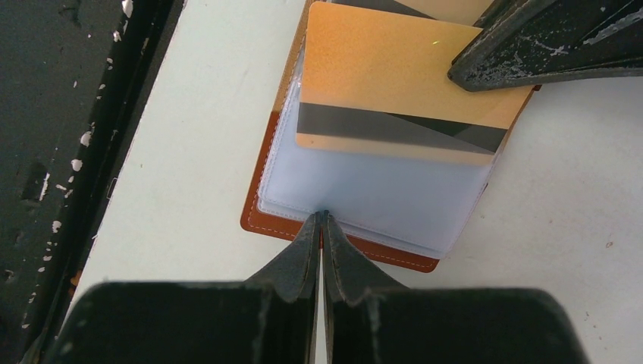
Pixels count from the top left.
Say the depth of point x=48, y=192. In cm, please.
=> 13.6 centimeters
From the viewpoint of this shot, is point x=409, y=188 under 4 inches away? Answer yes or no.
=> no
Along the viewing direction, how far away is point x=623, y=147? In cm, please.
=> 16.0 centimeters
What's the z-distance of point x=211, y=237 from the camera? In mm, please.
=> 157 millimeters
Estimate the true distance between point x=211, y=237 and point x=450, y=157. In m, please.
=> 0.116 meters
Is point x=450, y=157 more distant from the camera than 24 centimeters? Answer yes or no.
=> no
